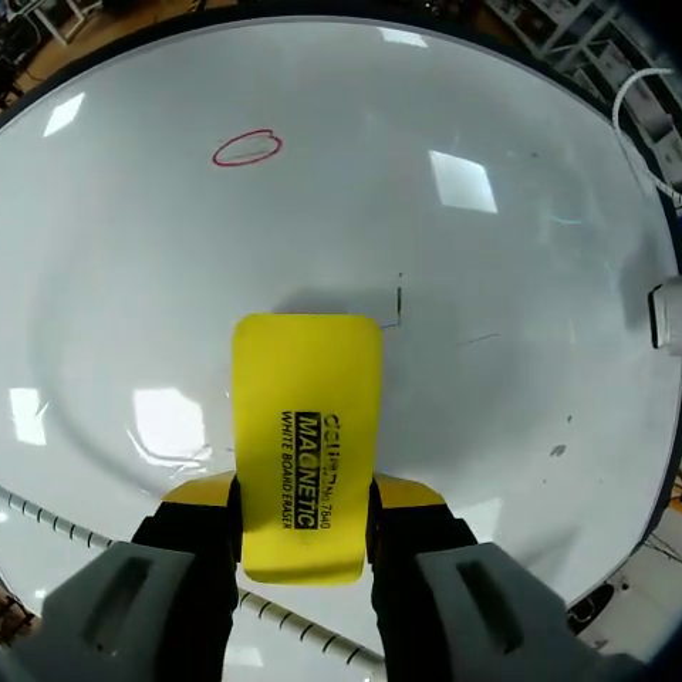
Which is the far one, the faint red stroke at (263,134) or the yellow eraser at (307,370)?
Answer: the faint red stroke
Does the width of the yellow eraser at (307,370) exceed 67 millimeters? (Y/N)
Answer: N
Distance, the yellow eraser at (307,370) to the faint red stroke at (263,134)?
Answer: 122 millimeters
